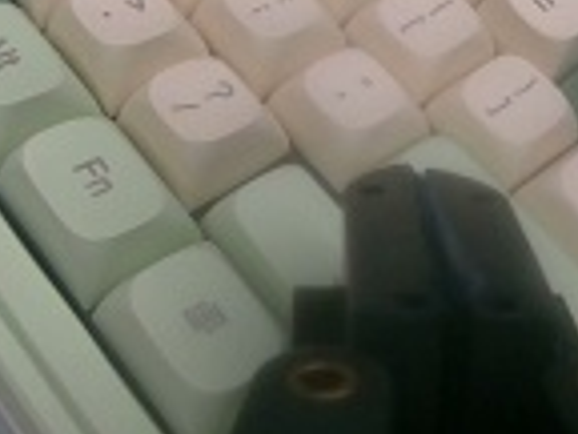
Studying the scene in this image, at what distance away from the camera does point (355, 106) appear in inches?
4.77

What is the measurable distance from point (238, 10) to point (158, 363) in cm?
5.4

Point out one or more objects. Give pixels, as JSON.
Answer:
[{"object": "enter key", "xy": [563, 295]}]

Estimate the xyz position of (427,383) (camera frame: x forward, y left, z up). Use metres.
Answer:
(0.076, -0.012, -0.015)

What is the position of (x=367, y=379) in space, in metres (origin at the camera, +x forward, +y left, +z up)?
(0.070, -0.006, -0.013)

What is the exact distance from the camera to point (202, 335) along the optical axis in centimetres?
10.2

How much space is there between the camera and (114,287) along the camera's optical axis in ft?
0.352

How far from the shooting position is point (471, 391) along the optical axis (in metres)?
0.075

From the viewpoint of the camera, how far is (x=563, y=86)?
131 mm

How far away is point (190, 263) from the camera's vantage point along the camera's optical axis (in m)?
0.106

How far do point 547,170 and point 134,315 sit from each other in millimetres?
61

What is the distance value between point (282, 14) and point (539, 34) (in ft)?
0.129

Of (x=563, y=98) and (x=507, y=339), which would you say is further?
(x=563, y=98)

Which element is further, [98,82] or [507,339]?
[98,82]

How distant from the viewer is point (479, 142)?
4.87 inches

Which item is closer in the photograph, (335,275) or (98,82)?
(335,275)

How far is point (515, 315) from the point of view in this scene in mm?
75
